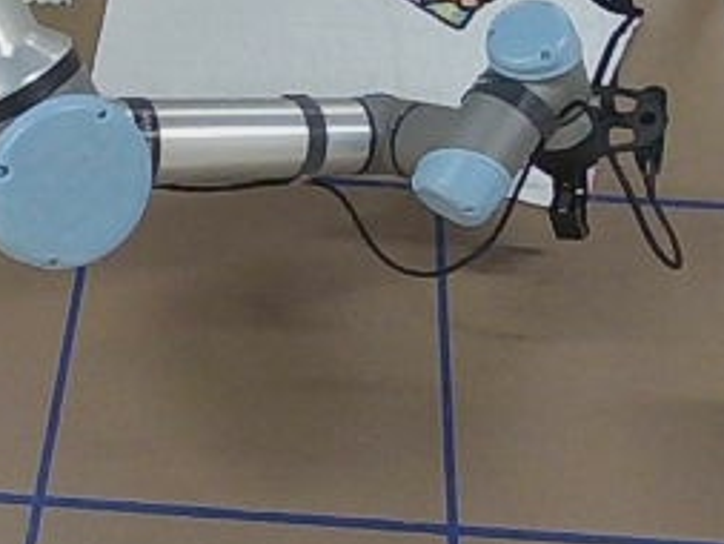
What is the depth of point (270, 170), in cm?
94.5
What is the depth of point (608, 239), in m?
1.20
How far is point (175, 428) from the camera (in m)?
1.06
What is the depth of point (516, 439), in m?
1.06
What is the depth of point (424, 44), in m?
1.36
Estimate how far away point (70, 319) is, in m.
1.14
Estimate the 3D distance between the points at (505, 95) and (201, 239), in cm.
42.0
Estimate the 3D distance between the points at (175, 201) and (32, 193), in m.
0.56
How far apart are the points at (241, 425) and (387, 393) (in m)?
0.15
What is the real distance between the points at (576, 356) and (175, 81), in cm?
57.8
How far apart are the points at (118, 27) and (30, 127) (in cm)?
75.4
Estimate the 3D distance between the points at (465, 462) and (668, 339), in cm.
27.0
